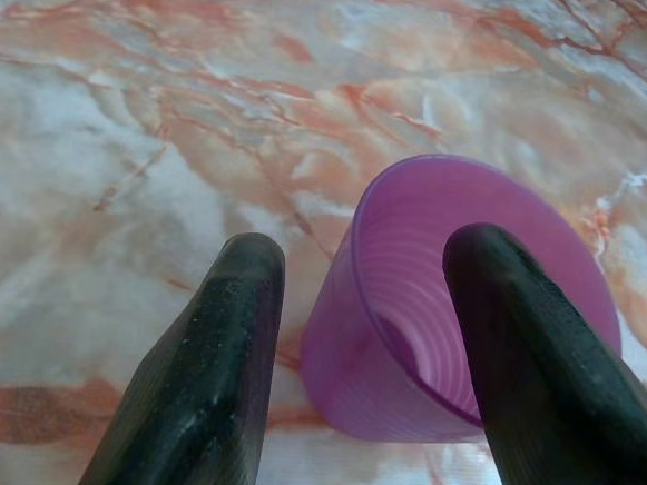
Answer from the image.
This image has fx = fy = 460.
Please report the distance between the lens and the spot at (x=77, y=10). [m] 0.230 metres
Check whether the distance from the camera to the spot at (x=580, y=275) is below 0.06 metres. nope
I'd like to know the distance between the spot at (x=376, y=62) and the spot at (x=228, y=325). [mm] 266 millimetres
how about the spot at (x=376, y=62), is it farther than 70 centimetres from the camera nope
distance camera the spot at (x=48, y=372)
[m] 0.142 metres
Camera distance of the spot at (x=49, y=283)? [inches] 6.2 inches
